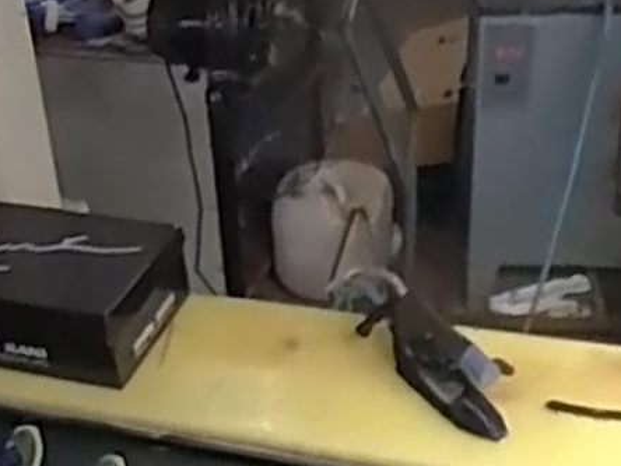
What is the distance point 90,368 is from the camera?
133.5 cm

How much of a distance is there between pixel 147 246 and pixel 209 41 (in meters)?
0.387

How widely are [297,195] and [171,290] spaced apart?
4.095 ft

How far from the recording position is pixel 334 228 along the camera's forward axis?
2686mm

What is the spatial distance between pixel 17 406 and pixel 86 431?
110 millimetres

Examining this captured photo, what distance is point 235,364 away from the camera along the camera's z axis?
1381 millimetres

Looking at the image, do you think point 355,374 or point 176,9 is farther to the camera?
point 176,9

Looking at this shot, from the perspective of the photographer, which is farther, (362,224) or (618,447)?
(362,224)

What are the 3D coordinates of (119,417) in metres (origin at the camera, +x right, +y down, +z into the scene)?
(-0.242, 0.234, 1.322)

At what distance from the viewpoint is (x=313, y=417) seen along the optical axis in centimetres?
130.7

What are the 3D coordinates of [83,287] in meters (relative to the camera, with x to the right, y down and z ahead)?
(-0.293, 0.070, 1.336)

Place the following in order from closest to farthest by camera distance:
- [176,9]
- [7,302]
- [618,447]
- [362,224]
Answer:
[618,447], [7,302], [176,9], [362,224]

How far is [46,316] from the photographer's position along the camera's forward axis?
1.314 metres

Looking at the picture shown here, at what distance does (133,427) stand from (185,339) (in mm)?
149

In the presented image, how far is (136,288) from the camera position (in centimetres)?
136.1

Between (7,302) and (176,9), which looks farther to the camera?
(176,9)

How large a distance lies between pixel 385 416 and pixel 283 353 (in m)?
0.171

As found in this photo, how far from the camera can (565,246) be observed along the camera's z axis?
93.44 inches

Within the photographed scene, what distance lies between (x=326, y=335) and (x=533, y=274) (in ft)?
3.738

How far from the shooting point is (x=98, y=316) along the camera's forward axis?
1283 millimetres

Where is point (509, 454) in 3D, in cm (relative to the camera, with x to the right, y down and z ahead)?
(22.8, 25.3, 121.9)

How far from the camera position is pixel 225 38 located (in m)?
1.601

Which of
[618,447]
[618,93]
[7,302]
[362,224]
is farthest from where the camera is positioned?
[362,224]
